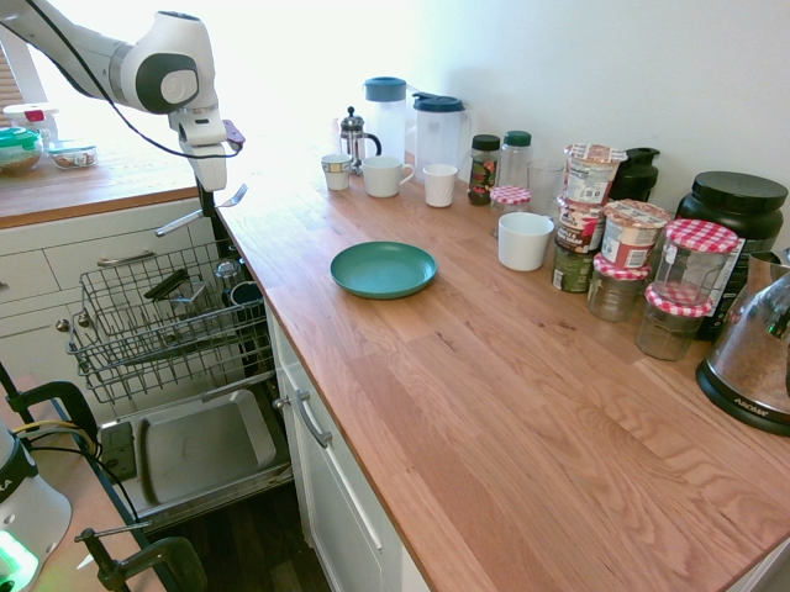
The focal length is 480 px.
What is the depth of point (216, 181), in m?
0.809
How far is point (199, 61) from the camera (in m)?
0.738
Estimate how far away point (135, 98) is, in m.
0.675
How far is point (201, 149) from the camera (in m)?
0.780
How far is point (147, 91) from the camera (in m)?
0.670
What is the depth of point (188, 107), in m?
0.771
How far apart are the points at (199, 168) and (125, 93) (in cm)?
14.7
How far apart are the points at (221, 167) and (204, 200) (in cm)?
13.3
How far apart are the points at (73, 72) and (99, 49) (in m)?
0.053
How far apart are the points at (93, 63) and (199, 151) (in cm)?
17.6
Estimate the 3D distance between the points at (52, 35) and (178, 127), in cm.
19.3
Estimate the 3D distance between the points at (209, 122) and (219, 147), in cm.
4.2
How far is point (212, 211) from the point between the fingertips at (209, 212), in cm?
1.3
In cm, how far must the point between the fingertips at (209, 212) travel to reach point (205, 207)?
2.3
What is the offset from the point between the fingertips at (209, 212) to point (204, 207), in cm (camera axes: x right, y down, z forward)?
0.0, -0.5, -2.4
